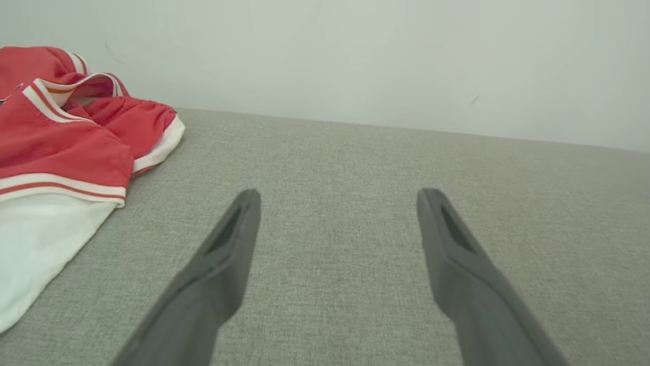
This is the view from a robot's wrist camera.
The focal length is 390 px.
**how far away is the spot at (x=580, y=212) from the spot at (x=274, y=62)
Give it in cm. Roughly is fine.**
Looks like 47 centimeters.

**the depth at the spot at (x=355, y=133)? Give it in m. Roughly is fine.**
Roughly 0.44 meters from the viewpoint.

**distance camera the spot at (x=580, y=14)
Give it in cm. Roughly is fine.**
Depth: 57 centimeters.

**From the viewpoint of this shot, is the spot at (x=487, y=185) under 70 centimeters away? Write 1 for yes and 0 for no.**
1

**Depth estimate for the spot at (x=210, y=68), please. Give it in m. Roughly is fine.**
Estimated at 0.62 meters.

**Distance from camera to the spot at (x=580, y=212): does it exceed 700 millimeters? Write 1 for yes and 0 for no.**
0

